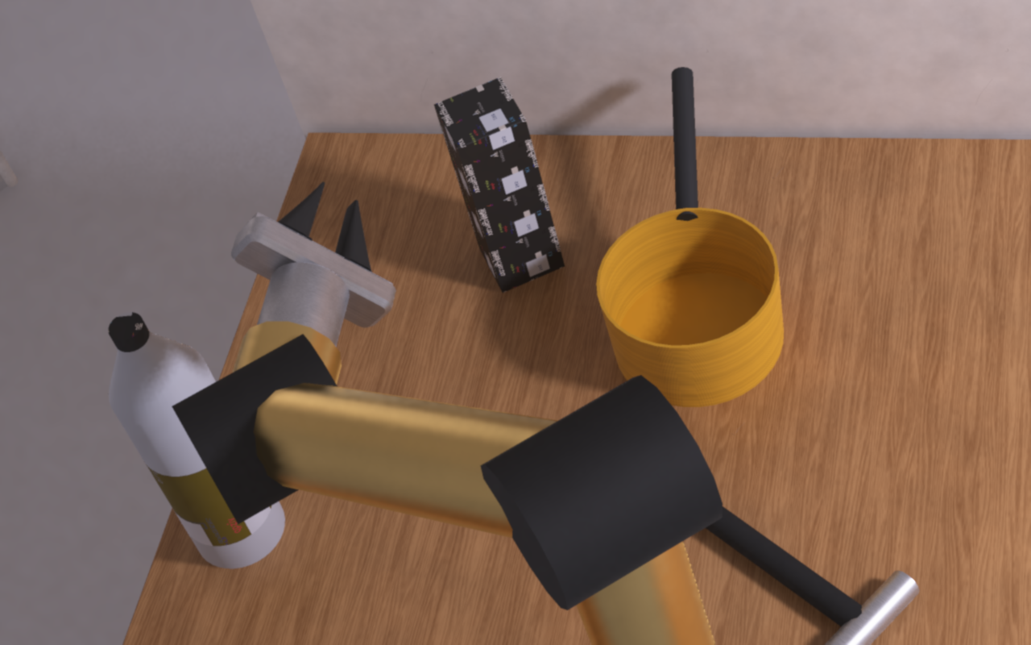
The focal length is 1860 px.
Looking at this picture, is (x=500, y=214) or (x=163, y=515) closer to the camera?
(x=500, y=214)

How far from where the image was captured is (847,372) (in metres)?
1.74

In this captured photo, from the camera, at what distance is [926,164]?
1885 mm

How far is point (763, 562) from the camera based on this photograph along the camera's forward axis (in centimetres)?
160.9

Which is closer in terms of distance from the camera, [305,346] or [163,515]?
[305,346]

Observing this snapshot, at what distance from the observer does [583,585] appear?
1.06m

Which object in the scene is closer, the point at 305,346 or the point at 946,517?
the point at 305,346

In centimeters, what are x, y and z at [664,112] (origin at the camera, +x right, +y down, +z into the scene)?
(15.7, -22.2, 196.5)

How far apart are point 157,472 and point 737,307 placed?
0.58m

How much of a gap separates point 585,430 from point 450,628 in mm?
629

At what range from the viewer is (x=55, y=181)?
3432 millimetres

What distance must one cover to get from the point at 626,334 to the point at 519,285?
21.6 cm

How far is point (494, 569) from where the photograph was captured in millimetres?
1682

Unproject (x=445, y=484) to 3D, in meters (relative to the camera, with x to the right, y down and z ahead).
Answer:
(-0.043, 0.100, 1.145)

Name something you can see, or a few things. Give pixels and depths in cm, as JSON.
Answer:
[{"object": "hammer", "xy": [817, 588], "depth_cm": 157.7}, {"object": "box", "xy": [500, 183], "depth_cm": 177.6}]

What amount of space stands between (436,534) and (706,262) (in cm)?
38.3

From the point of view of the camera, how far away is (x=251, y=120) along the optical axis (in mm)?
3433

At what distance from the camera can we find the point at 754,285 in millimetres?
1821
